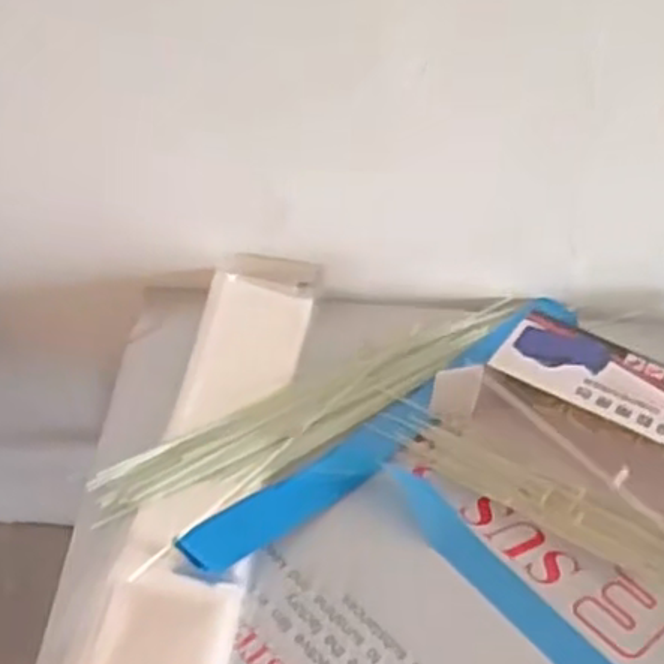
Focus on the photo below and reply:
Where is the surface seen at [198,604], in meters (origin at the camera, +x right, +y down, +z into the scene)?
(-0.106, 0.217, 0.709)

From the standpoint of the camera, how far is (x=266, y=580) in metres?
0.75

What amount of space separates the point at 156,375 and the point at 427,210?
333 mm

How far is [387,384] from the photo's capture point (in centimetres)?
92.0

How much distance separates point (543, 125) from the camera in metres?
0.98

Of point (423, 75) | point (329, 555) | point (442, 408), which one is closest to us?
point (329, 555)

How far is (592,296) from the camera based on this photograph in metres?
1.02

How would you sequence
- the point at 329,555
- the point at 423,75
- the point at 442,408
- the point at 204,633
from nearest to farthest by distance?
the point at 204,633, the point at 329,555, the point at 442,408, the point at 423,75

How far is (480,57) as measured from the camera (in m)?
0.97

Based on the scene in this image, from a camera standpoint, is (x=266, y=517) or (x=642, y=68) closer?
(x=266, y=517)

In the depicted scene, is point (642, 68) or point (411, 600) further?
point (642, 68)

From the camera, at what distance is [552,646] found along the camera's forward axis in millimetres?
727

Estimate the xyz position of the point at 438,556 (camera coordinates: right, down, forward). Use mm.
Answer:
(92, 196, 784)

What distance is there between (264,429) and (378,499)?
0.418 feet

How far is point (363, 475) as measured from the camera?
0.84 meters

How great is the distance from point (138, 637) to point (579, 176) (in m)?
0.64

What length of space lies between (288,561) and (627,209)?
516 millimetres

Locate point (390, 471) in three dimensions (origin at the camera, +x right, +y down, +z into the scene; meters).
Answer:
(0.053, 0.129, 0.839)

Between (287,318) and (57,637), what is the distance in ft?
1.37

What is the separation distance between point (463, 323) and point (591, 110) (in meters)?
0.24

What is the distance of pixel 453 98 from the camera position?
3.231 ft

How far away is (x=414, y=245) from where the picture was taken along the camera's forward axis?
1029mm

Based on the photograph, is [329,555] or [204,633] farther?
[329,555]
